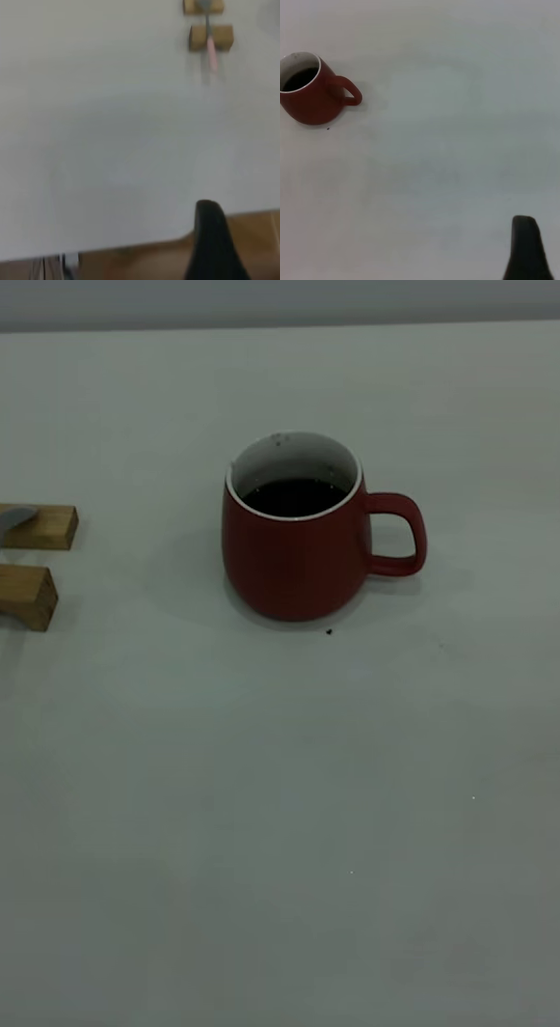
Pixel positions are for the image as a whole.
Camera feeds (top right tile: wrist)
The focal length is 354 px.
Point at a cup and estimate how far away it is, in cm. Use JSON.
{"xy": [313, 97], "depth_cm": 53.3}
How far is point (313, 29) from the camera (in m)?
0.703
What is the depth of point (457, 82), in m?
0.618
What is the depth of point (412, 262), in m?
0.468
